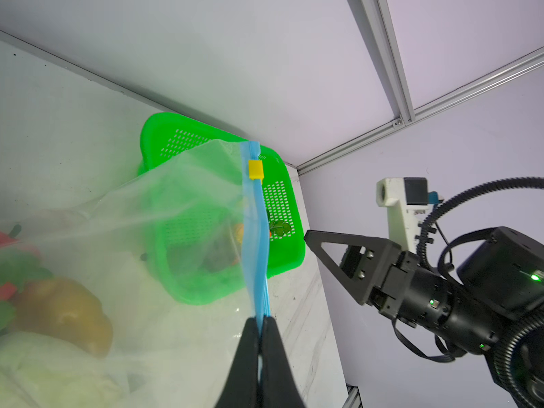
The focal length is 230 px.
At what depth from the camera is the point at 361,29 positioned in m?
0.41

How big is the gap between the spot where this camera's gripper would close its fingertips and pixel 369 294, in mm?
175

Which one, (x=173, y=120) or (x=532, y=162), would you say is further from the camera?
(x=532, y=162)

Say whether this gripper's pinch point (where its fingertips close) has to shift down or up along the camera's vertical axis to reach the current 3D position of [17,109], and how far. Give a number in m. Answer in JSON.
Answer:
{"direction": "up", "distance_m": 0.159}

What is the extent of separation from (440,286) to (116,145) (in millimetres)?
471

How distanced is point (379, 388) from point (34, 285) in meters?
0.90

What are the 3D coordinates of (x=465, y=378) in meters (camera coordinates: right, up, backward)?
(0.503, -0.424, -0.628)

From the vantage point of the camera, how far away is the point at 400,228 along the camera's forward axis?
269 mm

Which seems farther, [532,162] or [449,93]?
[449,93]

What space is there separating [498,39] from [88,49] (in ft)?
2.61

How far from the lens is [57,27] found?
30.1 centimetres

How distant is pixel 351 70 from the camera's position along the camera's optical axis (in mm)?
502

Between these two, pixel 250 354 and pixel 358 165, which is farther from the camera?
pixel 358 165

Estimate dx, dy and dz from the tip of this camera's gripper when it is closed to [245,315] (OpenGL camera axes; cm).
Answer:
(-4.3, -13.2, -30.9)

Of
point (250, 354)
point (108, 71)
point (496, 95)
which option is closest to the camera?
point (250, 354)

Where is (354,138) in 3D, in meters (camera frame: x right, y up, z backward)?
(0.284, 0.211, -0.805)

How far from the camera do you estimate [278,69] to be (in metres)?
0.45

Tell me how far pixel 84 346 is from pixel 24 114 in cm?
27.6

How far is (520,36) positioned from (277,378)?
0.80 m

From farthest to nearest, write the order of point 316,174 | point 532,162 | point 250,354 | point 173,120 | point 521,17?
point 316,174 > point 532,162 > point 521,17 > point 173,120 > point 250,354

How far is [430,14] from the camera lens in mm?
414

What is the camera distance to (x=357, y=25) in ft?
1.32

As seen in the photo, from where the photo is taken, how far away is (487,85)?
629 millimetres

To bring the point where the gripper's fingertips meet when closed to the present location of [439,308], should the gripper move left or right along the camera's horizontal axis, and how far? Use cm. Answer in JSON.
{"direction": "right", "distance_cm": 17.7}

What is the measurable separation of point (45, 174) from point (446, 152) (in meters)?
0.89

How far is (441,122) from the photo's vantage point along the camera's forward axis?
0.69 meters

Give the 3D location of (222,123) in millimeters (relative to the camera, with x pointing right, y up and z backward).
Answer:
(-127, 188, -568)
